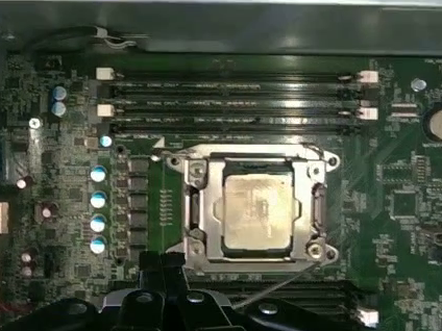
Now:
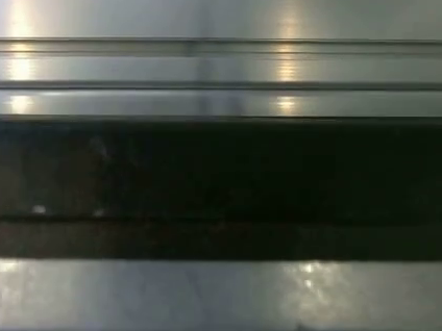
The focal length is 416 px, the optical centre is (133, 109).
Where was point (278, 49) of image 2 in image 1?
out of view
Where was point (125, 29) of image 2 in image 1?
out of view
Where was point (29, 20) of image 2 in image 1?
out of view
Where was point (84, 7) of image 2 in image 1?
out of view
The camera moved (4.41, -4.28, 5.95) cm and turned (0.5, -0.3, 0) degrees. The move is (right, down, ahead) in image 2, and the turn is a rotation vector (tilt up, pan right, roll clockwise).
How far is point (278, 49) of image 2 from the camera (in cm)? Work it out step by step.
Match in image 1: out of view, so can't triangulate
Estimated depth ≈ 21.7 cm
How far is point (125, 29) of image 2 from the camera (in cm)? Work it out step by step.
Match in image 1: out of view, so can't triangulate
Estimated depth ≈ 21.5 cm
